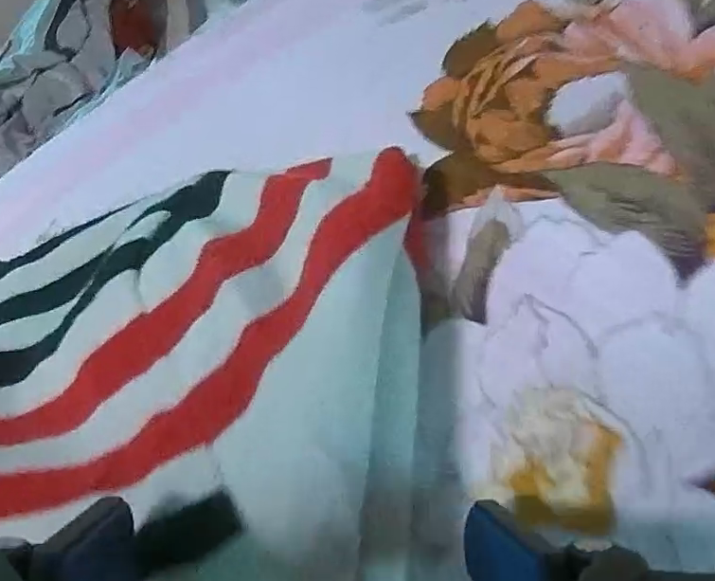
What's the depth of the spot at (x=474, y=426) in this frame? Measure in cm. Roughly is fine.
approximately 18 cm
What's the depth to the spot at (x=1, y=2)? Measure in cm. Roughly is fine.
approximately 154 cm
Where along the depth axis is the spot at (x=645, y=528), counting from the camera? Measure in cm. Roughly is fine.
approximately 14 cm
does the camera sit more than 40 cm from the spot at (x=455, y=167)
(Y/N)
N
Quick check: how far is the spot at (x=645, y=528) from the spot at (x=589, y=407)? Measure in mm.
approximately 36 mm
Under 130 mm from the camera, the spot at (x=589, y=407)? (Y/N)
N
